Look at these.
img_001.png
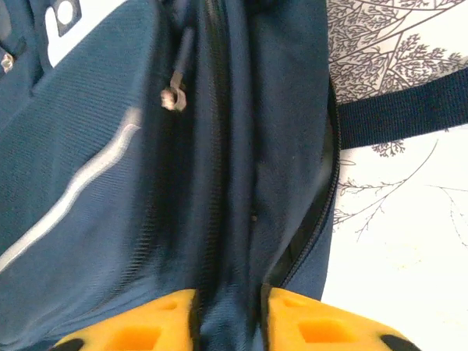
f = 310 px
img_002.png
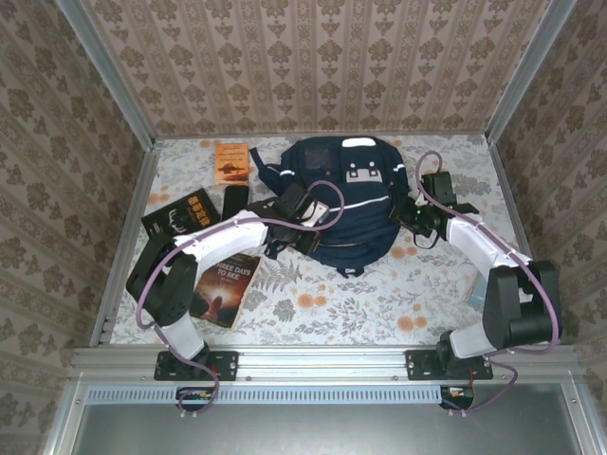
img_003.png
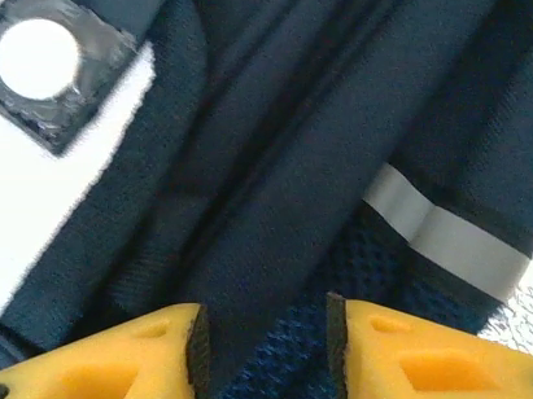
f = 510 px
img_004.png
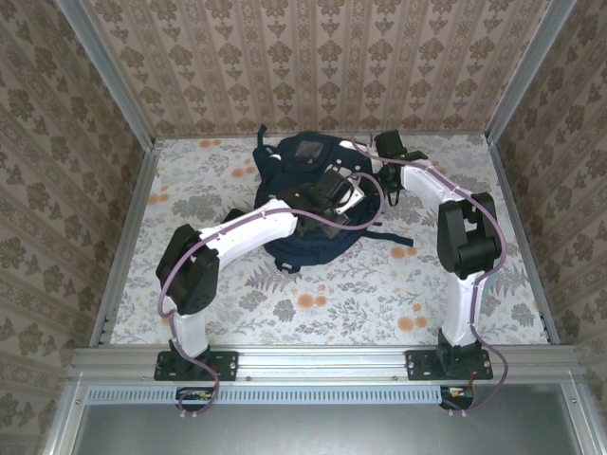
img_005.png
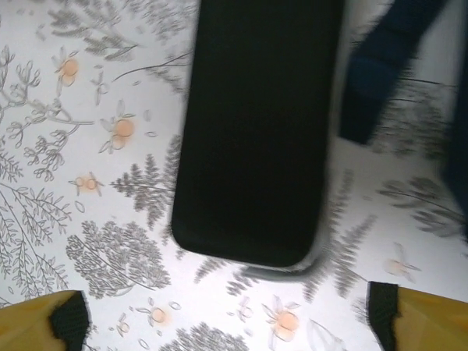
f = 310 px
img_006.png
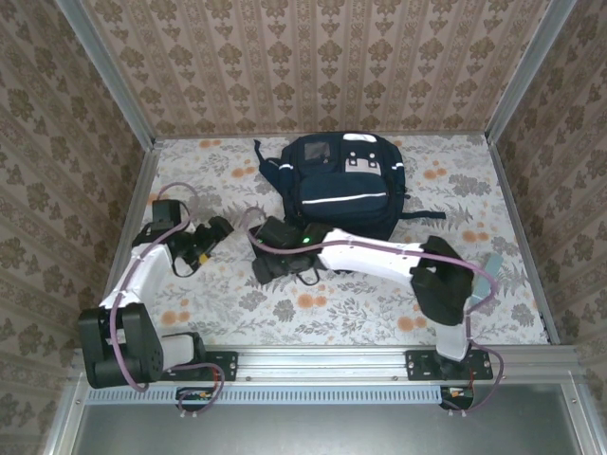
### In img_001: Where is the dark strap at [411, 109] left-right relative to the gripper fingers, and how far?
9 cm to the right

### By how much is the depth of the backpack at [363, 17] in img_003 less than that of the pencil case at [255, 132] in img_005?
3 cm

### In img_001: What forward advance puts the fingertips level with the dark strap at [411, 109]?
8 cm

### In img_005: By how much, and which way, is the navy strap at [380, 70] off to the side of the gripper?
8 cm to the right

